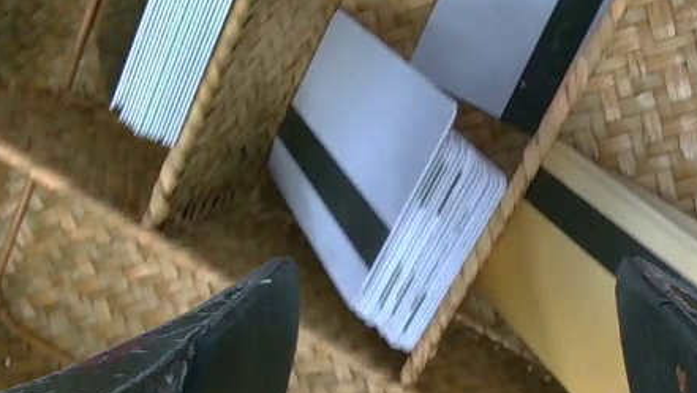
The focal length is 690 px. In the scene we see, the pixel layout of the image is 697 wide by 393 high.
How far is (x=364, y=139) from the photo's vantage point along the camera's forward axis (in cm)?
19.2

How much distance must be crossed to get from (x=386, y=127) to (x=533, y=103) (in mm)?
58

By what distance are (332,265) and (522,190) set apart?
5.9 centimetres

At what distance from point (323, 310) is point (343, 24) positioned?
8.9 centimetres

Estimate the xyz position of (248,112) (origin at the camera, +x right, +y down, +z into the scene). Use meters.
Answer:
(-0.029, -0.026, 0.218)

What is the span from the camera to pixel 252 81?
20.8 cm

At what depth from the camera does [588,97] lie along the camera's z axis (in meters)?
0.207

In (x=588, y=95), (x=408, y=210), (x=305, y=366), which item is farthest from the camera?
(x=305, y=366)

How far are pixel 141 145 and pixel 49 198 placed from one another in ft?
0.176

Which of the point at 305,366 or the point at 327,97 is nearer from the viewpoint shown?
the point at 327,97

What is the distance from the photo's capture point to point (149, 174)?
23.7 centimetres

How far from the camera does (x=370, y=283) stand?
18.0cm

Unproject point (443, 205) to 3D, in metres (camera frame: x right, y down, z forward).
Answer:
(0.024, 0.002, 0.169)

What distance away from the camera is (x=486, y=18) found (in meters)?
0.213

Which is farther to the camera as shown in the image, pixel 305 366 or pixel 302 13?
pixel 305 366

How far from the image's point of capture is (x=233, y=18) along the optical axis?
18.0cm

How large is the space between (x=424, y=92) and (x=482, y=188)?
0.098 ft

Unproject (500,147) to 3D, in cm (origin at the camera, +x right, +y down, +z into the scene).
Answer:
(5.0, -1.6, 22.2)

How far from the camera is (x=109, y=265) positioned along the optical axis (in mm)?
283

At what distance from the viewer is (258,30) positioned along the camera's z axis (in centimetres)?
19.4

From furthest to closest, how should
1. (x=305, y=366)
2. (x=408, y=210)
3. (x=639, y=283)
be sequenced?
(x=305, y=366) → (x=408, y=210) → (x=639, y=283)

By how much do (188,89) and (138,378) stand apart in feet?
0.365
